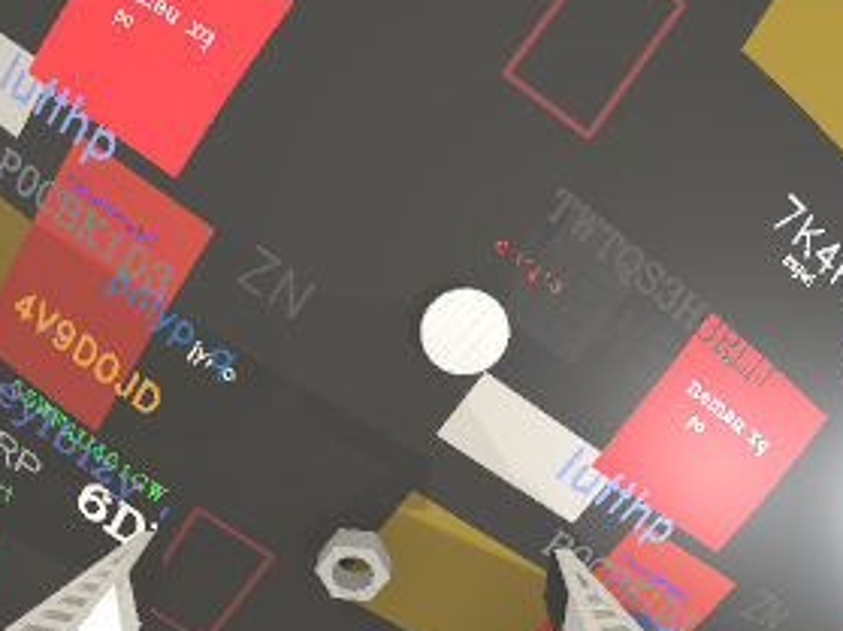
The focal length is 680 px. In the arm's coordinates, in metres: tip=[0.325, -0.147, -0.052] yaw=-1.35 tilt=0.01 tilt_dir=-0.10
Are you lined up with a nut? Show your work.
Nut: pixel (348, 578)
Where the gripper would land: (353, 552)
Error right in the picture ~ -0.002 m
Error up in the picture ~ -0.014 m
Picture right, in the arm's axes = (cos(yaw), sin(yaw)) = (cos(-1.35), sin(-1.35)) = (0.219, -0.976)
Picture up, in the arm's axes = (-sin(yaw), cos(yaw)) = (0.976, 0.219)
Move = error right * picture right + error up * picture up = -0.002 * (0.219, -0.976) + (-0.014) * (0.976, 0.219) = (-0.014, -0.001) m
Goal = tip + move = (0.325, -0.147) + (-0.014, -0.001) = (0.311, -0.148) m
Distance to move = sqrt((-0.014)**2 + (-0.001)**2) = 0.014 m
Lined up (within 0.02 m)? 0.014 < 0.02, so yes
